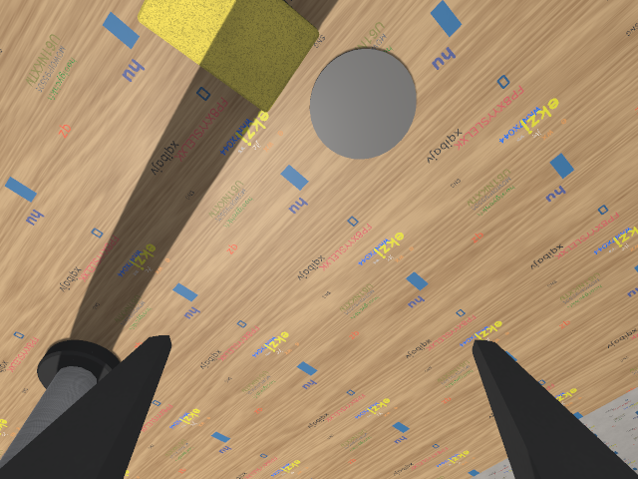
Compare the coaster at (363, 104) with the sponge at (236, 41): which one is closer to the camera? The sponge
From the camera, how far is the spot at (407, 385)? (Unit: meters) About 0.535 m
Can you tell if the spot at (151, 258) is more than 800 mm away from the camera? No
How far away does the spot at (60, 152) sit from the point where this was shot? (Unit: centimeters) About 36.3 cm
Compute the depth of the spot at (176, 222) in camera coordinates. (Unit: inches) About 15.8 in
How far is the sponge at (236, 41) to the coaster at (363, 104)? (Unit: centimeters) About 11.6 cm
